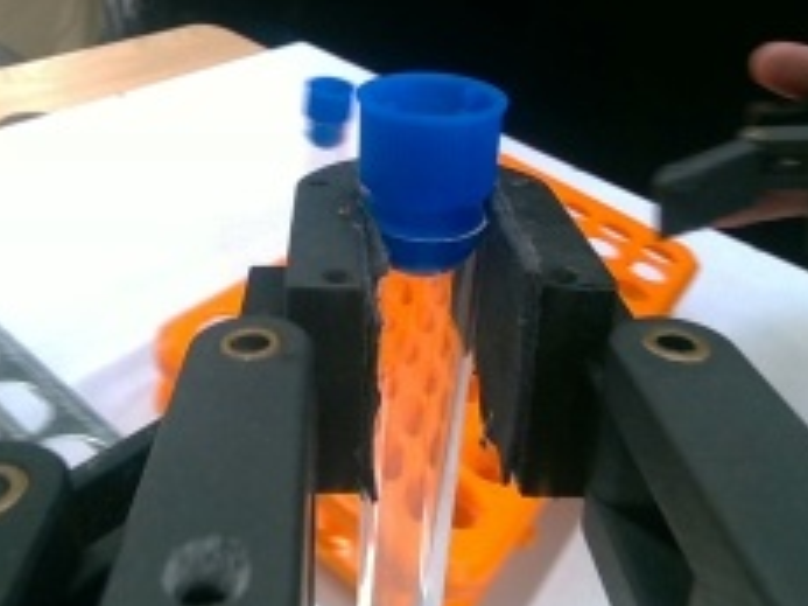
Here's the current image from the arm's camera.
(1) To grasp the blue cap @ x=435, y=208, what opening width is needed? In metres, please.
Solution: 0.016
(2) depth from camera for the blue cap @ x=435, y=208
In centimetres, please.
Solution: 9.2
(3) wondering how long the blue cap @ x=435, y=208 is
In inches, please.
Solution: 1.0
